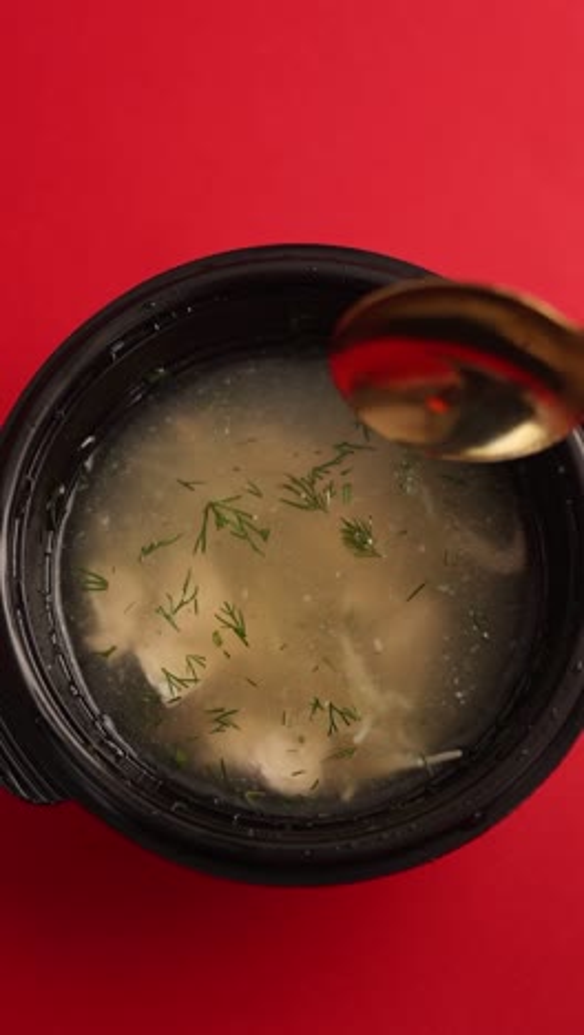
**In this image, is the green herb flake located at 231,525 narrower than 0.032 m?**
yes

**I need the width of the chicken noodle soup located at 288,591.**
0.103 m

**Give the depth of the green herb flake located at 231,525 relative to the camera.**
0.522 m

